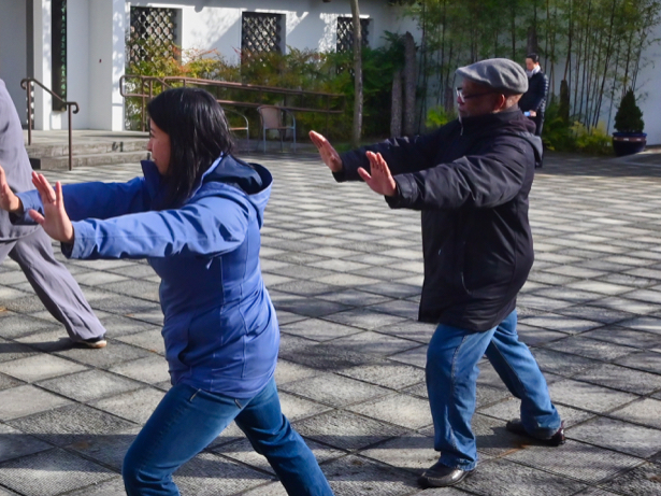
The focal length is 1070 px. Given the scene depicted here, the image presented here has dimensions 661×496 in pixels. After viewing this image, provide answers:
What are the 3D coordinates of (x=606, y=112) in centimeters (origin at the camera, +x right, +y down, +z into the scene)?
(459, -228, 1838)

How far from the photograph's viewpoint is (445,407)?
3.83m

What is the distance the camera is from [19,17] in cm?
1538

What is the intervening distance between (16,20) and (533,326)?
11.5 meters

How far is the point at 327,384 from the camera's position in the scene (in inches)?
197

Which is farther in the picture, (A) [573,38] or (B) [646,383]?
(A) [573,38]

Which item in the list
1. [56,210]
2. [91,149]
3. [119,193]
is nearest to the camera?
[56,210]

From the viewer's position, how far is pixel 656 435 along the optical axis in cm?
454

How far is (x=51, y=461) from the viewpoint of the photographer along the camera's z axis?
3944 millimetres

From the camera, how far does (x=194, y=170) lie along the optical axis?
2724 millimetres

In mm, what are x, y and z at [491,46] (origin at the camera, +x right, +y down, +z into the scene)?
(2733, -3438, 18501)

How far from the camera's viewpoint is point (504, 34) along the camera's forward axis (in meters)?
18.4

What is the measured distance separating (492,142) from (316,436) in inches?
56.6

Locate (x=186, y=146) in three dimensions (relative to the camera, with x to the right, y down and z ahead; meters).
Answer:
(-0.37, -0.26, 2.72)

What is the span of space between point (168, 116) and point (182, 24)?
14871 mm

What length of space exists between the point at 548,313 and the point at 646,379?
4.32ft

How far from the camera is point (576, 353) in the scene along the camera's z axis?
226 inches

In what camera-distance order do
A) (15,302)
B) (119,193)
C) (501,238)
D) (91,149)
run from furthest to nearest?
(91,149)
(15,302)
(501,238)
(119,193)

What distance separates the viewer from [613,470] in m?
4.13

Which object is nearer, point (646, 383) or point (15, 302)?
point (646, 383)

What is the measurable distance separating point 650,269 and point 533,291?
140 cm

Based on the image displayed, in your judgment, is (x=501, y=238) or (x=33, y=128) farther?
(x=33, y=128)

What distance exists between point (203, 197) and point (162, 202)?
0.19 m
